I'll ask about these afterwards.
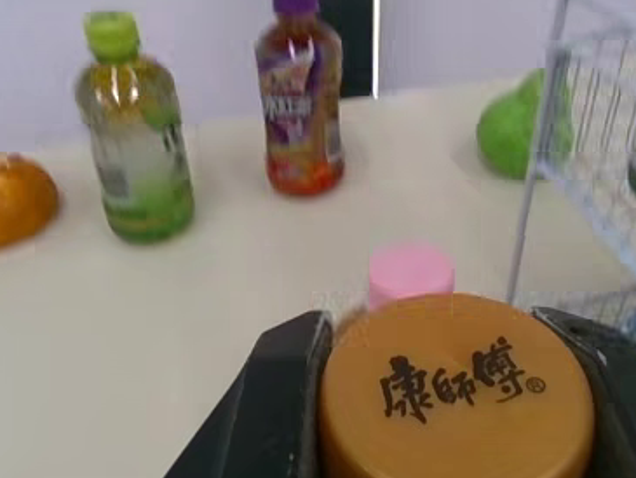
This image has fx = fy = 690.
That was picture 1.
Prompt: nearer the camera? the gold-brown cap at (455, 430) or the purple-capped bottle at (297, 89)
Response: the gold-brown cap

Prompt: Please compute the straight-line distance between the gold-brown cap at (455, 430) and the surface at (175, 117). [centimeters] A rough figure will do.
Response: 42 cm

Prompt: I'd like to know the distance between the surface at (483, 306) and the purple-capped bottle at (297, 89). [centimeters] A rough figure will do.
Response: 42 cm

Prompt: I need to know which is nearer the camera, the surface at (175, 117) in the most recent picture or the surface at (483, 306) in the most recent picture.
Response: the surface at (483, 306) in the most recent picture

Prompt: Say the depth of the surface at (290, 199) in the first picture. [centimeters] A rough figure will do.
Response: 54 cm

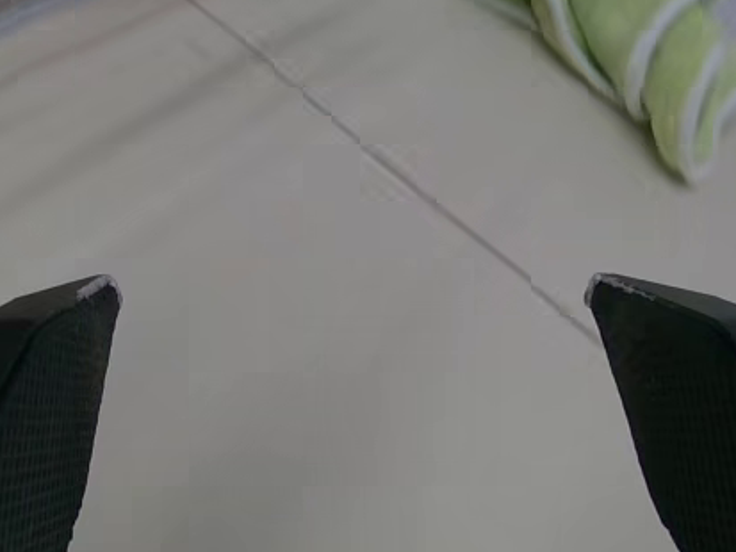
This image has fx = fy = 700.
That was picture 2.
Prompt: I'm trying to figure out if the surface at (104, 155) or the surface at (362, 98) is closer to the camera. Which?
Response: the surface at (104, 155)

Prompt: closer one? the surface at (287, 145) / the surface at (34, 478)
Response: the surface at (34, 478)

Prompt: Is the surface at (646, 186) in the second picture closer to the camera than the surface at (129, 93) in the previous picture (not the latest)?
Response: yes

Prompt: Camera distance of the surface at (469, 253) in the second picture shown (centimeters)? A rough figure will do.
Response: 30 cm

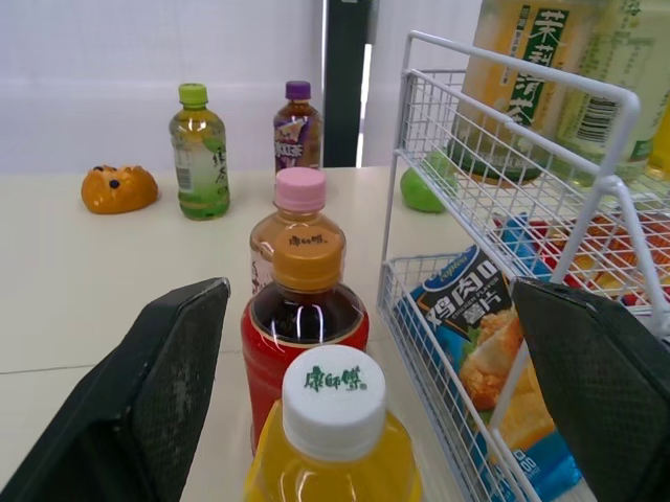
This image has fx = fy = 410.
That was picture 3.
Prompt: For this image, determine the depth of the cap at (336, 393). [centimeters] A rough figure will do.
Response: 11 cm

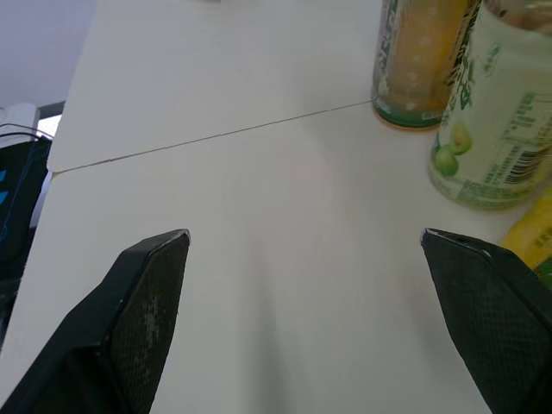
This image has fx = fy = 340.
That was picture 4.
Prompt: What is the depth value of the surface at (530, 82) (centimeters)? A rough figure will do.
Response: 14 cm

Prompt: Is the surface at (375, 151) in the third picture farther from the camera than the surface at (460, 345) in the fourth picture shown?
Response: yes

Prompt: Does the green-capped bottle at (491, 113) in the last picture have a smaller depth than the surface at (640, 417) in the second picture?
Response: no

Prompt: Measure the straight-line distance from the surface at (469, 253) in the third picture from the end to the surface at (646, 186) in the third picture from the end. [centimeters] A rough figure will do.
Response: 14 cm

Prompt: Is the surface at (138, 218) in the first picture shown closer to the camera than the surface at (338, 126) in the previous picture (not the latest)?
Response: yes

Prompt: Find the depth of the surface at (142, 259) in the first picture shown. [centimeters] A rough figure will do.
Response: 50 cm

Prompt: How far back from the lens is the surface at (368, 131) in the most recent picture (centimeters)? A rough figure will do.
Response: 26 cm

